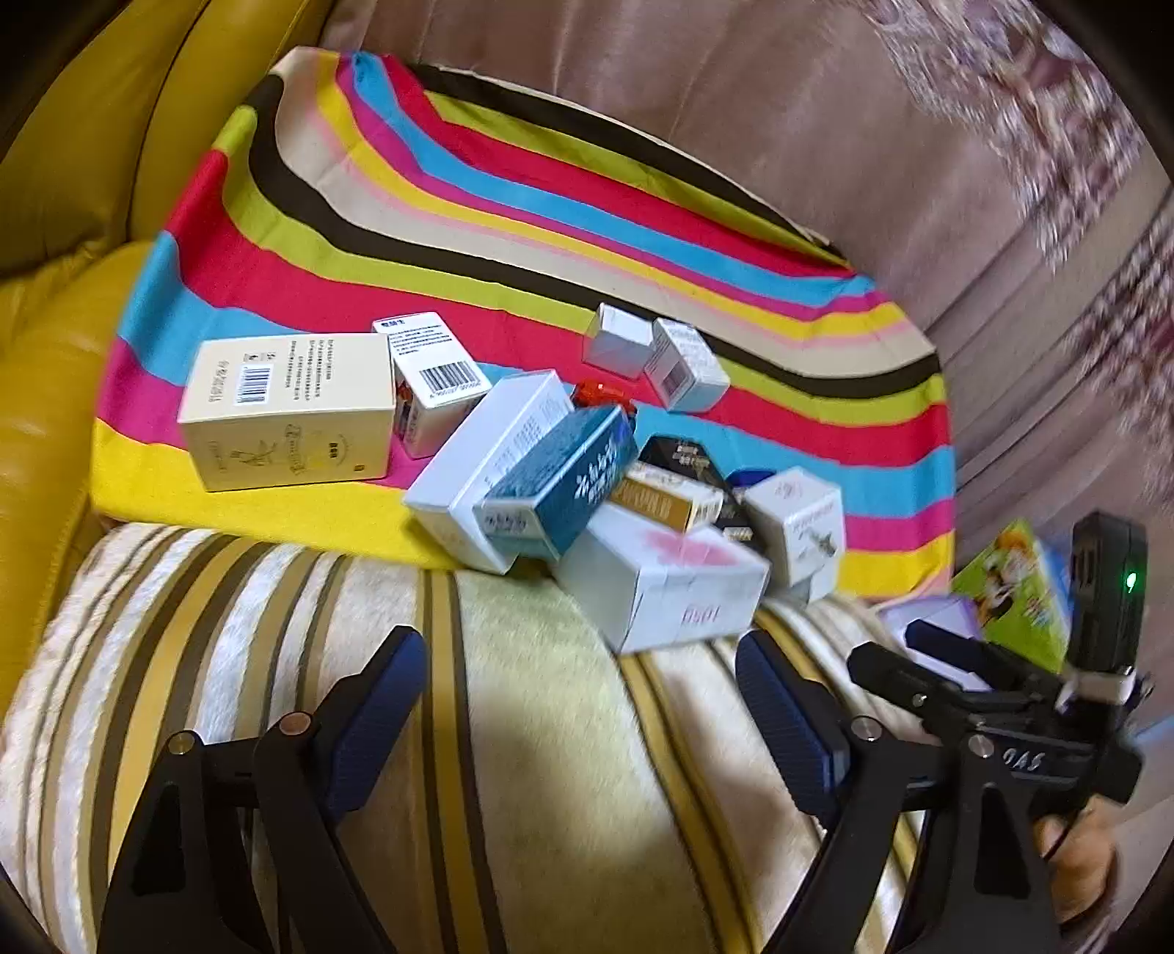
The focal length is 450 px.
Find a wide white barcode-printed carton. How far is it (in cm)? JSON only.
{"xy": [283, 409], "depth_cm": 14.6}
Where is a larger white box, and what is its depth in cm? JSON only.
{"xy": [650, 584], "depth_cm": 14.5}
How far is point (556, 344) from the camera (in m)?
0.32
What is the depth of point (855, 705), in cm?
15.7
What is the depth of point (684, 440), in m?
0.26
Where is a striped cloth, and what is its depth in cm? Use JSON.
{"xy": [365, 187], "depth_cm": 31.8}
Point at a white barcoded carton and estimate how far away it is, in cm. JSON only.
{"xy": [442, 382], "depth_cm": 20.1}
